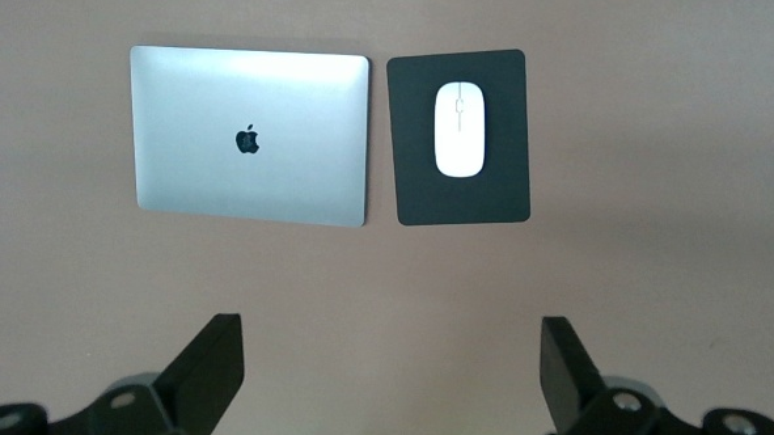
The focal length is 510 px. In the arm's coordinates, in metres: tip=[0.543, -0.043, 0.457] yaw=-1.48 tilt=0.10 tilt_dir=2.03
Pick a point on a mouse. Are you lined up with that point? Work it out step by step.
Mouse: at (457, 130)
Where the gripper would land: (450, 156)
Error right in the picture ≈ 0.009 m
Error up in the picture ≈ 0.032 m
Picture right, in the arm's axes = (cos(yaw), sin(yaw)) = (cos(-1.48), sin(-1.48)) = (0.091, -0.996)
Picture up, in the arm's axes = (-sin(yaw), cos(yaw)) = (0.996, 0.091)
Move = error right · picture right + error up · picture up = 0.009 · (0.091, -0.996) + 0.032 · (0.996, 0.091) = (0.033, -0.006) m
New position = tip + move = (0.543, -0.043) + (0.033, -0.006) = (0.576, -0.049) m
Length of the move = √(0.033² + (-0.006)²) = 0.034 m
Lined up (within 0.02 m)? 0.034 ≥ 0.02, so no
